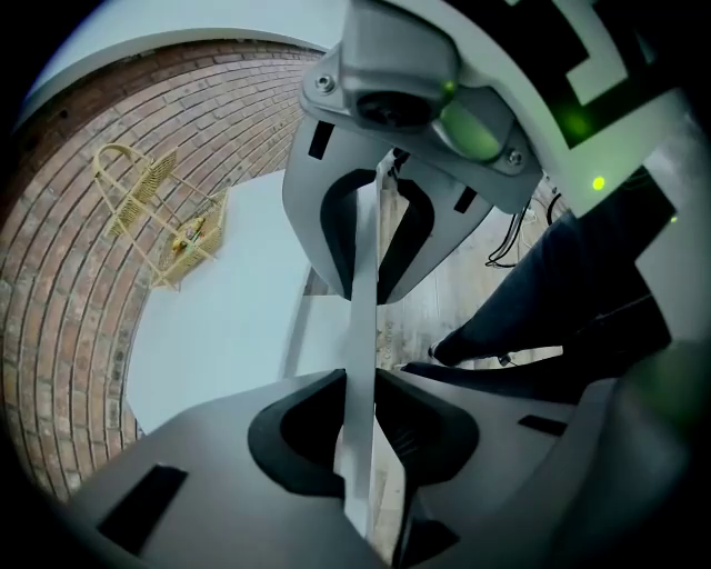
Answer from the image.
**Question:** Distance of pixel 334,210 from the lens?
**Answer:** 10.6 cm

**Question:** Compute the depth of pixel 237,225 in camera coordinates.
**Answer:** 33.2 cm

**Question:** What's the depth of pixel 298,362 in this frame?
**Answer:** 17.8 cm

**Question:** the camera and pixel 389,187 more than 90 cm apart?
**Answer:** Yes

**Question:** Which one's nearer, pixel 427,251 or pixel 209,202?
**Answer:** Pixel 427,251

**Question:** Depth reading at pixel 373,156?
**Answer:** 7.1 cm

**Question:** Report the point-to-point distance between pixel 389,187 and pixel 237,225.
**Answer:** 158.7 cm

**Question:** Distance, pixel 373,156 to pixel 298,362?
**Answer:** 20.1 cm

